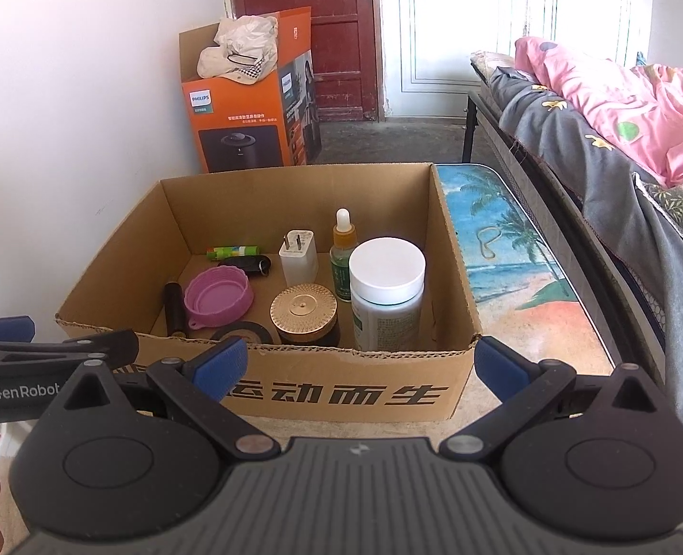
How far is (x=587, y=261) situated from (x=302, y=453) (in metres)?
0.624

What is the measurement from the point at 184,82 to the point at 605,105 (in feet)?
4.655

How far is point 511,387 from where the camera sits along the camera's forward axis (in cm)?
9.8

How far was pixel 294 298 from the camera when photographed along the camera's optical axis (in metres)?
0.313

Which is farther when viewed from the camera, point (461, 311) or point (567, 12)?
point (567, 12)

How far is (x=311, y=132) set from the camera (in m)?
1.573

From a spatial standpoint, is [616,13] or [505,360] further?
[616,13]

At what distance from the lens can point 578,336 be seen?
0.301m

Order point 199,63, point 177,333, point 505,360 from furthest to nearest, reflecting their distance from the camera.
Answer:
point 199,63
point 177,333
point 505,360

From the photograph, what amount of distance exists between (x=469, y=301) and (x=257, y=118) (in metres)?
1.273

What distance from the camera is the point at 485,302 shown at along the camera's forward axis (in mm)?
349

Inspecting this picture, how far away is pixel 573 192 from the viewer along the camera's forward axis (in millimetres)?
480

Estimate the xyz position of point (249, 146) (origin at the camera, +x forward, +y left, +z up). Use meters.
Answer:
(1.340, 0.375, 0.522)

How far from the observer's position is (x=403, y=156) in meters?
1.636

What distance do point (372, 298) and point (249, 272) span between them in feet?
0.673

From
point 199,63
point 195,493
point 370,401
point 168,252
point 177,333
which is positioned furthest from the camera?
point 199,63

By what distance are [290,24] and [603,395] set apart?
1453 mm

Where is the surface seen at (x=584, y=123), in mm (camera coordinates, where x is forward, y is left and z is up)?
(560, -499, 310)

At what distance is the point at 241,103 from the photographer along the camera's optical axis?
3.938ft

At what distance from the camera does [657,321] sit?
10.68 inches

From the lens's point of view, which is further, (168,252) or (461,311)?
(168,252)

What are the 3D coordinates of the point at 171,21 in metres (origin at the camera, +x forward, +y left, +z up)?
(1.110, 0.750, 1.075)

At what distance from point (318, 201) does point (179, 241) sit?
0.188m
